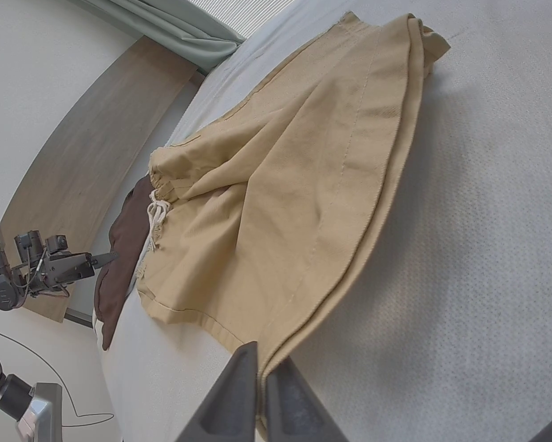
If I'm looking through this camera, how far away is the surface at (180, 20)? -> 892 mm
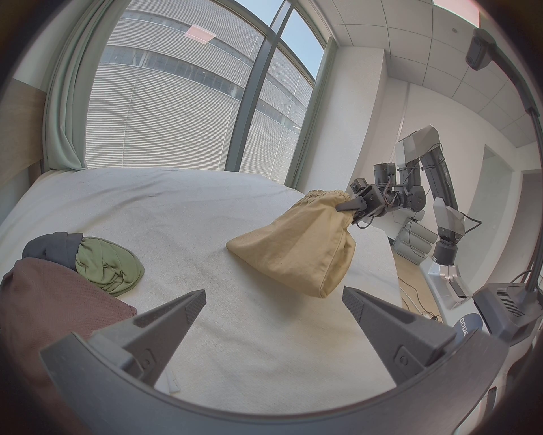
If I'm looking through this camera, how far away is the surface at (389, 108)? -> 1712 mm
